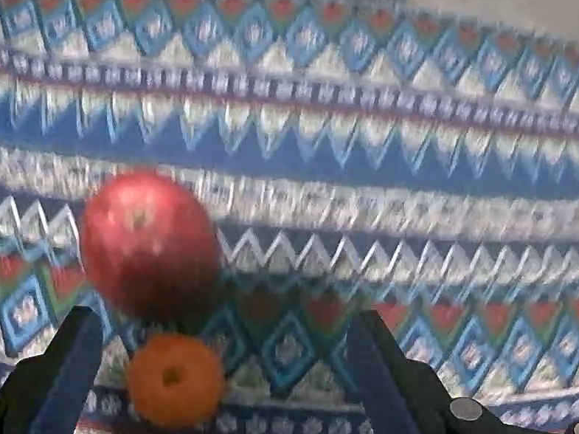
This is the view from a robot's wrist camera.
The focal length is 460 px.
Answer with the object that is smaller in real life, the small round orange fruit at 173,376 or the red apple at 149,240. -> the small round orange fruit
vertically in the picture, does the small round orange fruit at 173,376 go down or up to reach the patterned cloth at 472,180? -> up
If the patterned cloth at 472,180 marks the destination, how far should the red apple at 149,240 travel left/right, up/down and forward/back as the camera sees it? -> 19.6cm to the right, 3.1cm up and 7.0cm forward
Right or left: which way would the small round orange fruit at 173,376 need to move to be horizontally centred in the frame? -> right
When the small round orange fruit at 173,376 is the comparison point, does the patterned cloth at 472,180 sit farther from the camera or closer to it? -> farther
